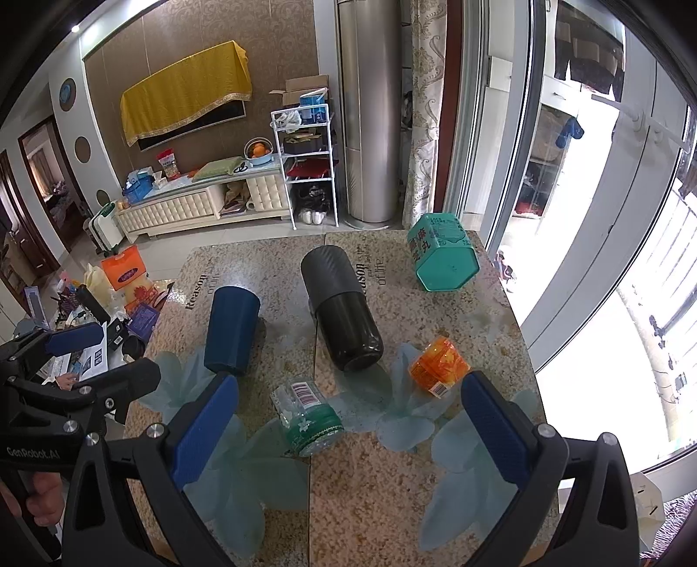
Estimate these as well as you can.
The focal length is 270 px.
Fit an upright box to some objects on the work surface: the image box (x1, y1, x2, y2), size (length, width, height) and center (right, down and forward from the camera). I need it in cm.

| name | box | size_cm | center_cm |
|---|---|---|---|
| black tumbler bottle | [301, 245, 384, 372] | [17.4, 6.8, 7.9] | [-1.3, 3.9, 36.6] |

